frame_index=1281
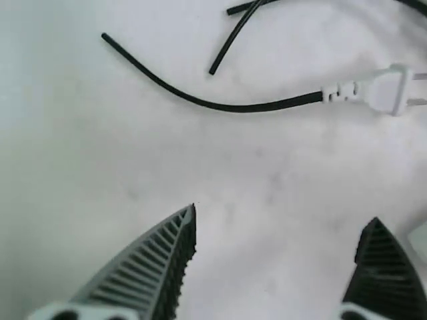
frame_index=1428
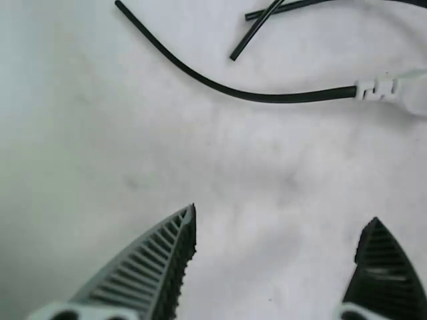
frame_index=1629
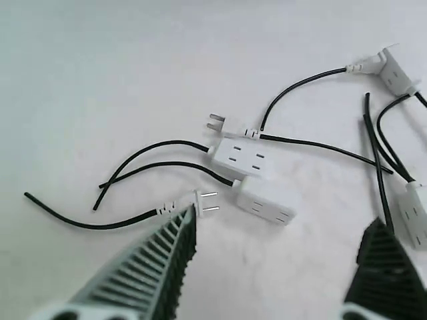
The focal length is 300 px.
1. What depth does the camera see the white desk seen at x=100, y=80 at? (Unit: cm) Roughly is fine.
30 cm
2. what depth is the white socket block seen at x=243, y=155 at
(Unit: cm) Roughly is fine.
25 cm
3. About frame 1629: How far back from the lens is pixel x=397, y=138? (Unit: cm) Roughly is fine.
27 cm
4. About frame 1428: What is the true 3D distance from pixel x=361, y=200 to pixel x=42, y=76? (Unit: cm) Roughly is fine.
16 cm
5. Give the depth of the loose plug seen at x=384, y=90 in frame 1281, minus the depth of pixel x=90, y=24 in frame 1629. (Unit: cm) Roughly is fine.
-18 cm
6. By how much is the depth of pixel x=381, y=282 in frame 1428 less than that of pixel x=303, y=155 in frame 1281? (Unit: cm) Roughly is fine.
7 cm
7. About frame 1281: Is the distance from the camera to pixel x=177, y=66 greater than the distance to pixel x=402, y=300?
yes
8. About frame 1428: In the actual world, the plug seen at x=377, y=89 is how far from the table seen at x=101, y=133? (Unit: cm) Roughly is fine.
12 cm
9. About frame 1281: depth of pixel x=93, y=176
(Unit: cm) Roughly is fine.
16 cm
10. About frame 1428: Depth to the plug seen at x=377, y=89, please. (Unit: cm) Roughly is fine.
12 cm
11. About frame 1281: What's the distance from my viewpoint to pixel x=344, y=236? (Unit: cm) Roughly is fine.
15 cm
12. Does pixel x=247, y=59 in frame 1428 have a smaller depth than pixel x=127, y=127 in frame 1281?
yes
